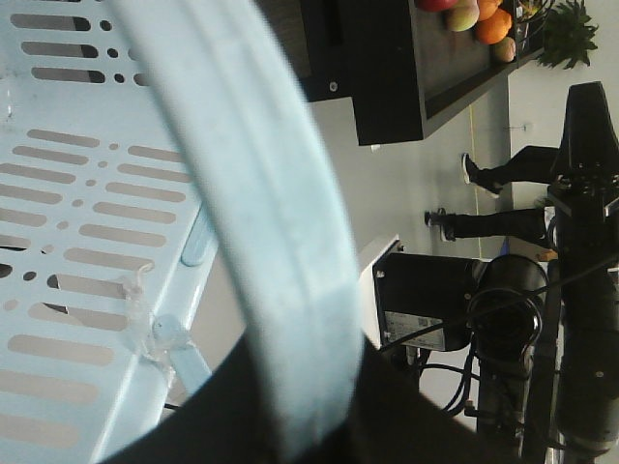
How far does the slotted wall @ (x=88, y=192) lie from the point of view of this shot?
28.2 cm
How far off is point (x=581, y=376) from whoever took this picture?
40.8 cm
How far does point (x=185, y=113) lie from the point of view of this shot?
6.1 cm
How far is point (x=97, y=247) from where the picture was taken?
25.8 cm
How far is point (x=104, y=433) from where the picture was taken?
20.0 cm
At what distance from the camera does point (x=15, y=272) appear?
24.4 cm
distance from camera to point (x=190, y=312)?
24.1 cm
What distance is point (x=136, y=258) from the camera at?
25.5 cm
